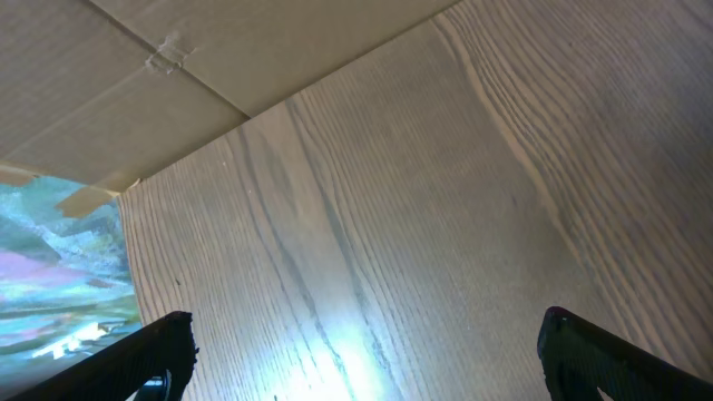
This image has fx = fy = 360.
> Find the distance between the spot at pixel (x=438, y=301) and the spot at pixel (x=282, y=221). [centimeters] Reply in plain English.
Roughly 18.2 cm.
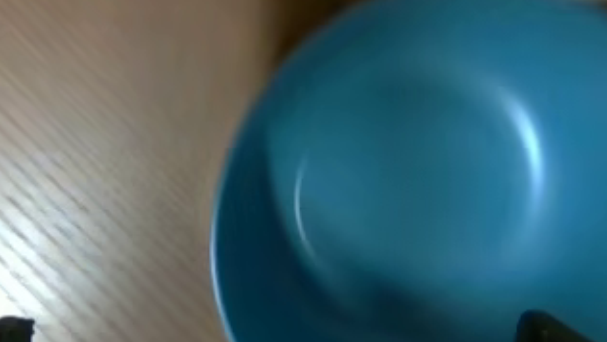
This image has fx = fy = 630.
> Find the distance between the spot at pixel (x=254, y=241) and the spot at pixel (x=108, y=218). [centimeters] Reply in plain English.
Roughly 6.0 cm.
